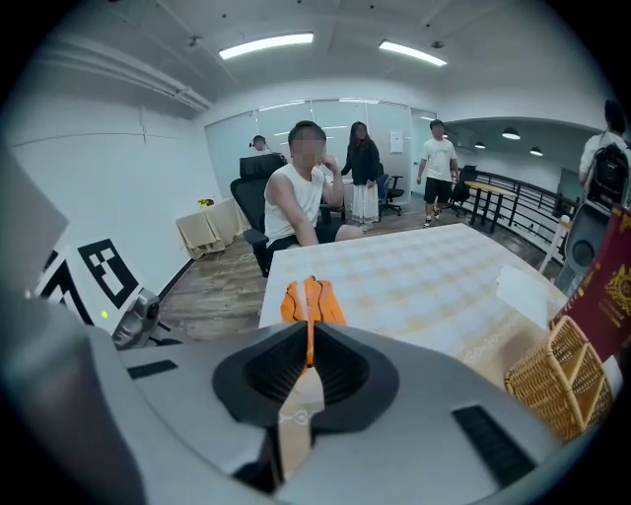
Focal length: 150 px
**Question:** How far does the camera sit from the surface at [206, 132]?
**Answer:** approx. 2.17 meters

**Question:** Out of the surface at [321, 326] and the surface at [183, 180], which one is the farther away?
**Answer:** the surface at [183, 180]

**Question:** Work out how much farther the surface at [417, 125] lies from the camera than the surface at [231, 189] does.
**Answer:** approx. 1.58 meters

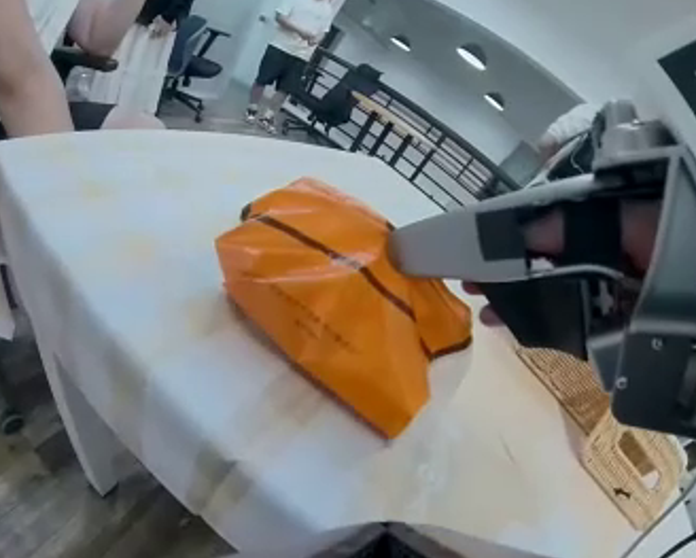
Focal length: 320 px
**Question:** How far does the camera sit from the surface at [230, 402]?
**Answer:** approx. 0.14 meters

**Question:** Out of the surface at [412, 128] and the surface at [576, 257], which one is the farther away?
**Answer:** the surface at [412, 128]

